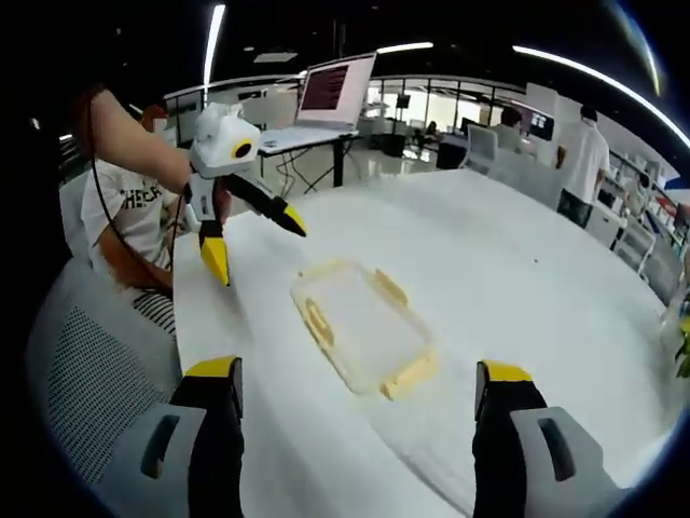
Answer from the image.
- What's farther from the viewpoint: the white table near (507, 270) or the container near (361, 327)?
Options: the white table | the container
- the white table
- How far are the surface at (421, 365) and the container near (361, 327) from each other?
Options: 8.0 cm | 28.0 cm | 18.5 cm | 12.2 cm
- 8.0 cm
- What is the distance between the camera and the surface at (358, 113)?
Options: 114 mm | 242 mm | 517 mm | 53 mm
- 517 mm
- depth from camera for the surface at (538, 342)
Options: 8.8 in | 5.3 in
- 8.8 in
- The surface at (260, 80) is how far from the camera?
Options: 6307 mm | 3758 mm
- 3758 mm
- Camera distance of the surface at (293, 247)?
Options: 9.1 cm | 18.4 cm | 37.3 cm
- 37.3 cm
